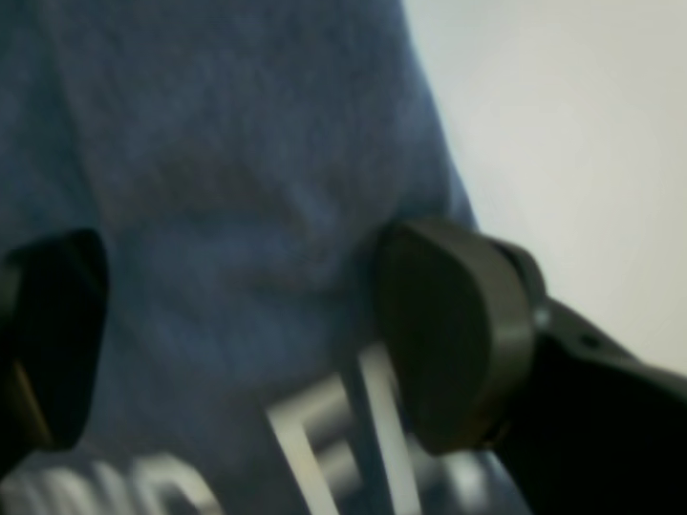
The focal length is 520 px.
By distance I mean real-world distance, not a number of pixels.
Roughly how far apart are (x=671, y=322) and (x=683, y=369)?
13 mm

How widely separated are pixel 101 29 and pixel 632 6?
11.6 cm

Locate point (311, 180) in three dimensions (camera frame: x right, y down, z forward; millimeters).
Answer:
(-7, -15, 100)

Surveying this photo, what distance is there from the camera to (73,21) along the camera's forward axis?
10.9cm

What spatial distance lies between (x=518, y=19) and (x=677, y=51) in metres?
0.034

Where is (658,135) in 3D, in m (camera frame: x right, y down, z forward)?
(0.071, -0.028, 0.133)

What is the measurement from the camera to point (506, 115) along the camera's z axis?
0.457 ft

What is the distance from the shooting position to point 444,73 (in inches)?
5.49

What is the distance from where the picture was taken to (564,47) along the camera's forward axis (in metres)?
0.132

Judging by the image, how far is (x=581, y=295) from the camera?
0.147 m

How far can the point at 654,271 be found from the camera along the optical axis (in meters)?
0.142

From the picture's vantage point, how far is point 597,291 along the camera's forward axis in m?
0.146

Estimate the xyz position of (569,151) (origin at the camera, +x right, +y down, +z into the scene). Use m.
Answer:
(0.054, -0.025, 0.138)

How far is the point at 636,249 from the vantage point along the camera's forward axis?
5.58 inches

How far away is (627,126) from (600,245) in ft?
0.095

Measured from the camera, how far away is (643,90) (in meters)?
0.131
